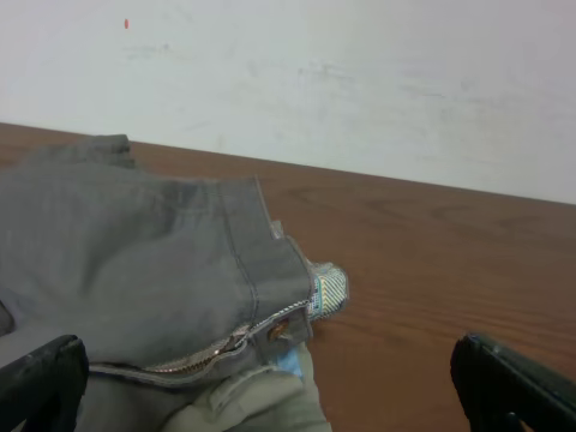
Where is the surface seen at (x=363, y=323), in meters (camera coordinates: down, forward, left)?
(0.095, 0.348, -0.066)

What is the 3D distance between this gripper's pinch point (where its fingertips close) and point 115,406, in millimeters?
133

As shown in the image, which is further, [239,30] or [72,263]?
[239,30]

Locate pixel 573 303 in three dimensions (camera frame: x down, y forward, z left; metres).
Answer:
(0.094, 0.433, -0.309)

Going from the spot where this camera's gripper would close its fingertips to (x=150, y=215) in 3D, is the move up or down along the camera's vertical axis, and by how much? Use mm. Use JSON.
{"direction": "up", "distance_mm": 34}

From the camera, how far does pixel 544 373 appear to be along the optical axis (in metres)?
0.07

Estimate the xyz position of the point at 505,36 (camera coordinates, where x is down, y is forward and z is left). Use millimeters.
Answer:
(-248, 548, -301)

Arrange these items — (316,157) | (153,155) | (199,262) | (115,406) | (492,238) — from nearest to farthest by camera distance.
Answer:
1. (115,406)
2. (199,262)
3. (492,238)
4. (153,155)
5. (316,157)

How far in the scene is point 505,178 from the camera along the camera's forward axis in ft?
2.16

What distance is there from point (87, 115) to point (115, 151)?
0.28 metres

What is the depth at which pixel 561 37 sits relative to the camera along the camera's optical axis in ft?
1.81

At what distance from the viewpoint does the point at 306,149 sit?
0.62m

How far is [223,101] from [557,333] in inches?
19.50

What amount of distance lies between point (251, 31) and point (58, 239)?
39.4 centimetres

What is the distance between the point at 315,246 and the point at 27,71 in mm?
489

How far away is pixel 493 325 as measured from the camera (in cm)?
37.6

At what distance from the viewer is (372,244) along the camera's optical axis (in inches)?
18.27

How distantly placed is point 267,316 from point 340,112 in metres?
0.45

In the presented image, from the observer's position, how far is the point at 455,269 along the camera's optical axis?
0.45 metres

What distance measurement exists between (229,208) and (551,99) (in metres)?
0.54

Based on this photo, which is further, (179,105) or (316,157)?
(316,157)

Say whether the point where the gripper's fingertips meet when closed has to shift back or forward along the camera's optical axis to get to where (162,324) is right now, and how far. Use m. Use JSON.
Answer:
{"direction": "forward", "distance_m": 0.091}

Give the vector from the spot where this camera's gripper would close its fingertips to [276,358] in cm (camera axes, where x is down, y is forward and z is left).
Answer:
(5.4, 14.6, 0.2)

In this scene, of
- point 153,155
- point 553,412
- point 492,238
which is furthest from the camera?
point 153,155

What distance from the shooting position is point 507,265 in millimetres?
474

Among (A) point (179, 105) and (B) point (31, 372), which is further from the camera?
(A) point (179, 105)

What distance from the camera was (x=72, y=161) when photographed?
32.9 centimetres
